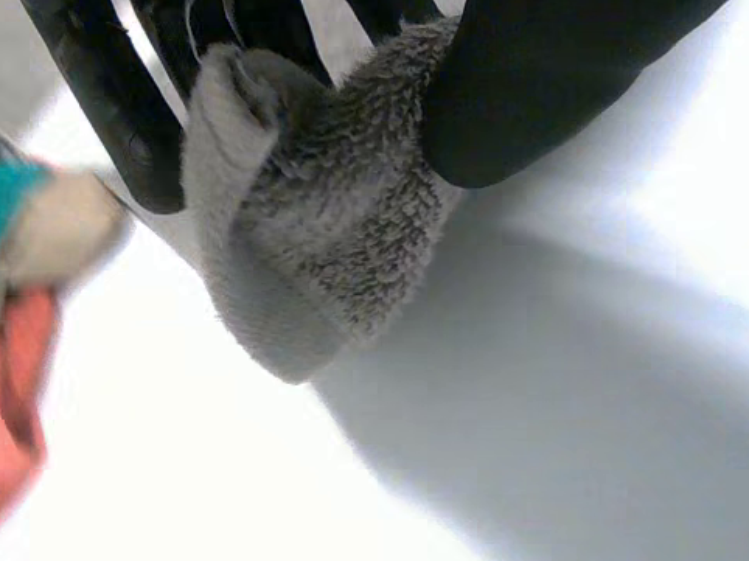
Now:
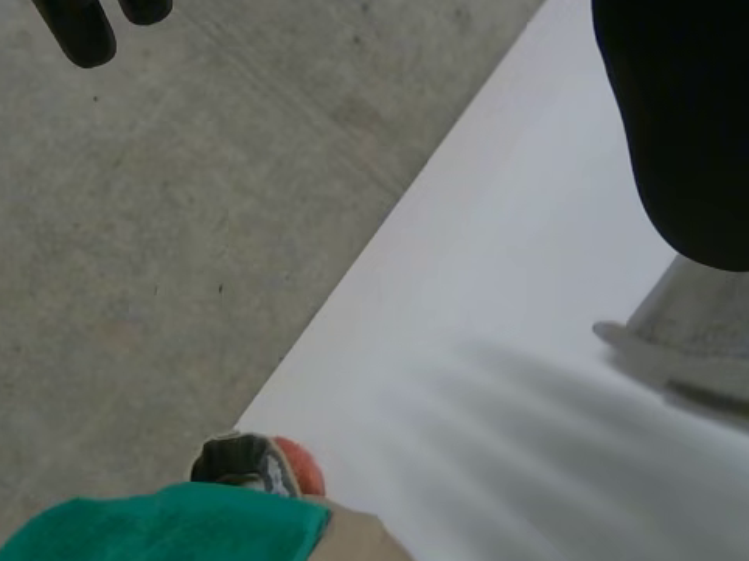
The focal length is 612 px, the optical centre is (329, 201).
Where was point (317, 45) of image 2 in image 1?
out of view
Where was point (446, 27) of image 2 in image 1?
out of view
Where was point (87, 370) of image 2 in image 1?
out of view
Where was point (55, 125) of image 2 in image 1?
out of view
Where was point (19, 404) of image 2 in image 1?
out of view
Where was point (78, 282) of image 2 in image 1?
out of view
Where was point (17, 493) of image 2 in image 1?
out of view
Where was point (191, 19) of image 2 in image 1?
out of view
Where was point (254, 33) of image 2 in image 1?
out of view
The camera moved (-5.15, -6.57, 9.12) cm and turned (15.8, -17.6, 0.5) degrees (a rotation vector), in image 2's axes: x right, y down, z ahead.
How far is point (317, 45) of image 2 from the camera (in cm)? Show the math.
Match in image 1: out of view, so can't triangulate
Depth by eye ≈ 67.5 cm
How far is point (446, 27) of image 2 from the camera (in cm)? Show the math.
Match in image 1: out of view, so can't triangulate
Depth by eye ≈ 72.3 cm
